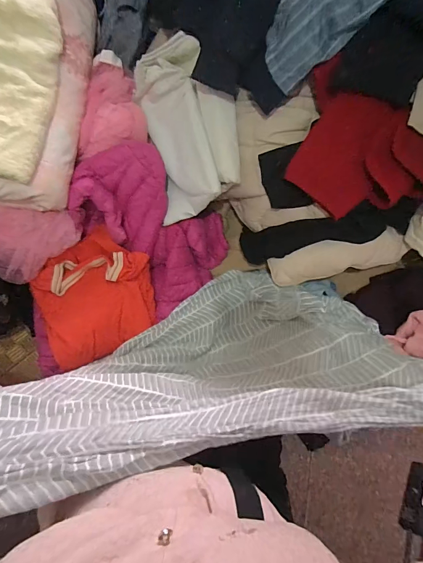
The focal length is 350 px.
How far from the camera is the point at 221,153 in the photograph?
0.648 meters

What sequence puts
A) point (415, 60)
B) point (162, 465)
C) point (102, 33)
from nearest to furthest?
1. point (162, 465)
2. point (415, 60)
3. point (102, 33)

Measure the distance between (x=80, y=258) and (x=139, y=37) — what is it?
46.7 cm

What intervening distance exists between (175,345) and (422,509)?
0.486 meters

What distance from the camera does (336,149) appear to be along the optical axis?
1.897 ft

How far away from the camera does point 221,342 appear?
749 millimetres

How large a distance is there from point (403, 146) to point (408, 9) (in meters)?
0.187

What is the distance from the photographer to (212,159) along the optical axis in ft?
2.161

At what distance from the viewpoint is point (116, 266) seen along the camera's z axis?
735mm

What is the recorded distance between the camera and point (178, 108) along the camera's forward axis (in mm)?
675

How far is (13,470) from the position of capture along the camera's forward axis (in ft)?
1.011

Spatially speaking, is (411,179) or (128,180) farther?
(128,180)

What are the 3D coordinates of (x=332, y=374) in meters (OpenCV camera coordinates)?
(0.207, 0.160, 0.599)

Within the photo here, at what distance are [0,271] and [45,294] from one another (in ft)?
0.320

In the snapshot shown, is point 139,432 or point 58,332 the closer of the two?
point 139,432

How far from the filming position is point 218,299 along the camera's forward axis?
0.744m

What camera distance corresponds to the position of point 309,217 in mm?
647

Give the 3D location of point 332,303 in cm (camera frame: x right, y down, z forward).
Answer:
(23.3, 4.2, 67.4)

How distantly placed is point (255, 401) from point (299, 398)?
5.8cm

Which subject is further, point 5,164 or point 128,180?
point 128,180

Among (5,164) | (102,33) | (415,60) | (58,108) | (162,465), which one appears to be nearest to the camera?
(162,465)

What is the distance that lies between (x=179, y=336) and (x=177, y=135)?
410 millimetres

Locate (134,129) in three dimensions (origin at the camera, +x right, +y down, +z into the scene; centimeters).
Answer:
(-14.8, -29.1, 67.0)
